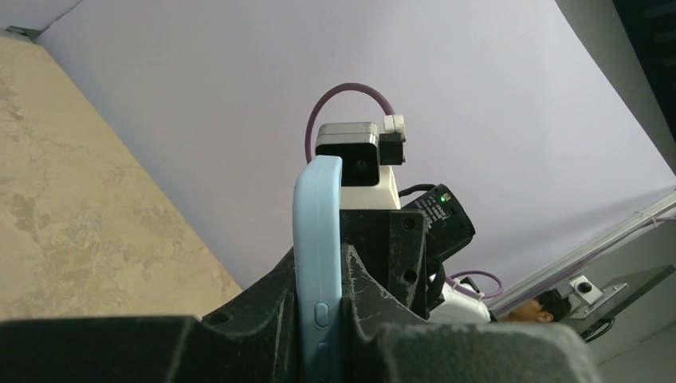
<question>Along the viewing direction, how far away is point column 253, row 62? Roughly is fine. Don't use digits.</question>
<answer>seven hundred four millimetres</answer>
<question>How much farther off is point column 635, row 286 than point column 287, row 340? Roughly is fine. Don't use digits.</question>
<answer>five hundred fifty-six millimetres</answer>
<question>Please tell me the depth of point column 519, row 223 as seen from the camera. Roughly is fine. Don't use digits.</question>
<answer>seven hundred sixty millimetres</answer>
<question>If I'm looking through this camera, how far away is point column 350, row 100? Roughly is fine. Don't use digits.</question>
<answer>seven hundred twenty-one millimetres</answer>
